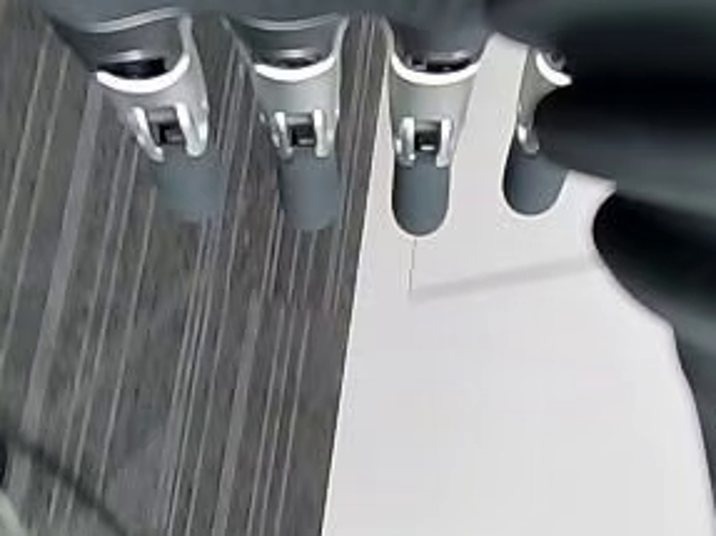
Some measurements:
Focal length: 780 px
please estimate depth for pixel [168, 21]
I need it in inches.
About 4.6 in.
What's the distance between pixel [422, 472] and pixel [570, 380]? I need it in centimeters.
About 19.3 cm.
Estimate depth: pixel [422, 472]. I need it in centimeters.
About 66.6 cm.
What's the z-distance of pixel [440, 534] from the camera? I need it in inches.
About 24.4 in.
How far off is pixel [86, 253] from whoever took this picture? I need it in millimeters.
About 630 mm.
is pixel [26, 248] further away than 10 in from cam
Yes.
